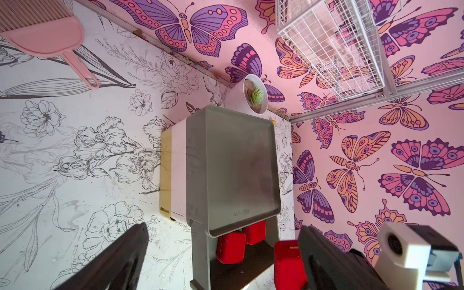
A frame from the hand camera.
Input: How far ahead of the fingertips is the potted succulent at pixel 245,100, measured along the gripper's pointing direction?
A: 43.2 cm
B: 70.2 cm
Output: A
Input: Left/right offset of the potted succulent at pixel 245,100 with respect to the end effector?
A: 6.4 cm right
B: 6.4 cm left
Output: A
